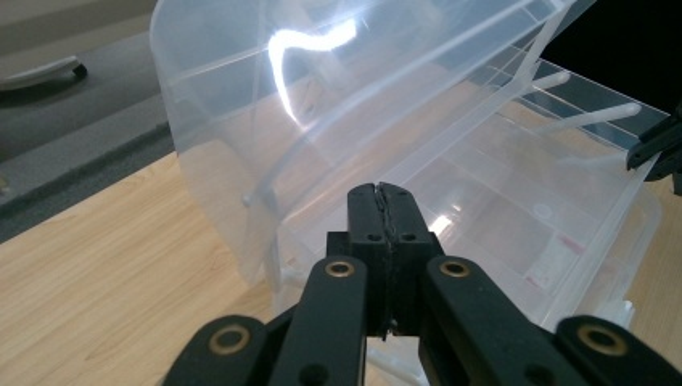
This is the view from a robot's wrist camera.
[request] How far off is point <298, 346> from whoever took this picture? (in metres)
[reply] It's about 0.054 metres away.
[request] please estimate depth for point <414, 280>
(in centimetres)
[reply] It's roughly 8.3 centimetres from the lens.
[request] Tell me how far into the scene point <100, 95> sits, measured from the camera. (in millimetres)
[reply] Its depth is about 1419 millimetres.
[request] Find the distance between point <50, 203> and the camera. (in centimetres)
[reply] About 107.8 centimetres.
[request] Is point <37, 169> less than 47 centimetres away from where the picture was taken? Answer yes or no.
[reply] no
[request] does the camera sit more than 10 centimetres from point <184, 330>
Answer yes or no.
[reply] yes
